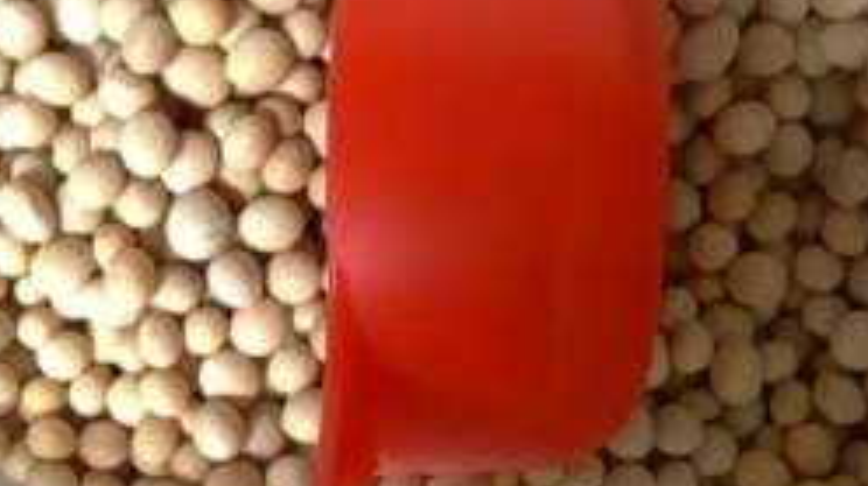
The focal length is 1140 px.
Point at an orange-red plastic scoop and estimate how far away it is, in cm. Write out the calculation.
Pixel: (498, 57)
Opposite edges: (330, 323), (652, 338)
Size in the image = √((652 − 330)² + (338 − 323)²) = 322 px
Actual size ≈ 3.1 cm
Depth = focal length × actual size / size in the image = 1140 × 3.1 / 322 = 11.0 cm
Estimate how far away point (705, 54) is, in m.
0.137
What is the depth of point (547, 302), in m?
0.101
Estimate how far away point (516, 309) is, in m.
0.100
